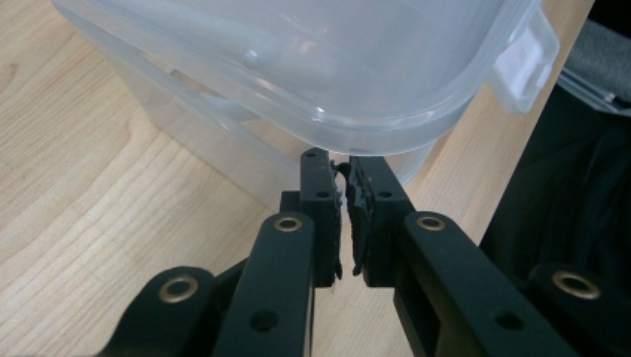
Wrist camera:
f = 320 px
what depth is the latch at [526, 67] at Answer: 8.1 inches
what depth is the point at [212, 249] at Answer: 8.2 inches
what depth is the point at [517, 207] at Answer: 11.9 inches
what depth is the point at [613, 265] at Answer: 9.3 inches
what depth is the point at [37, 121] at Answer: 8.8 inches
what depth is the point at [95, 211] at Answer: 8.2 inches
